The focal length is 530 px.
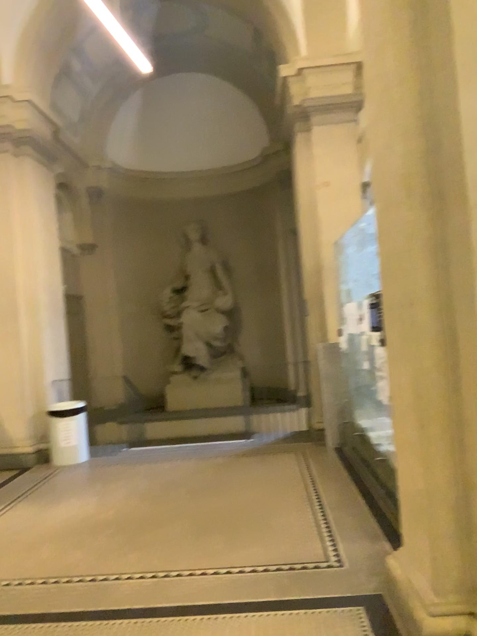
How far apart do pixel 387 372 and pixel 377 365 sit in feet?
4.73

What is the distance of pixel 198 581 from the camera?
10.7 feet

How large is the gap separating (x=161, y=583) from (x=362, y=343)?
2.20 metres

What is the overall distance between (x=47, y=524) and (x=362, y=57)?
13.6 ft

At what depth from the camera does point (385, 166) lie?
2.48 m

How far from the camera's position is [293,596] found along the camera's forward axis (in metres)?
3.01

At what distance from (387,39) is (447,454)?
6.25ft

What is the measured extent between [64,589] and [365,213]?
288cm

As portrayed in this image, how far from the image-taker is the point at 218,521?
13.7 ft

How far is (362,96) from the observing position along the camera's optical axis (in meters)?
2.66

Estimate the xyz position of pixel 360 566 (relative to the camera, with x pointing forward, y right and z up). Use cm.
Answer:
(329, 76, -158)

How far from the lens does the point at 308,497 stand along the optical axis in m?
4.59

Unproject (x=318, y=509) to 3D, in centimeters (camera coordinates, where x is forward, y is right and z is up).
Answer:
(428, 65, -160)

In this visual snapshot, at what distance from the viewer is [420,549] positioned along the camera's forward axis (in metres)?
2.44

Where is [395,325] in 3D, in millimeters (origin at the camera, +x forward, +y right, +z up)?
(2432, 722, -66)

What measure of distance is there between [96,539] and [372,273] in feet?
9.42

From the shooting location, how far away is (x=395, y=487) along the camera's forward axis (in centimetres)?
258

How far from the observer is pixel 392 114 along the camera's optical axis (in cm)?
244
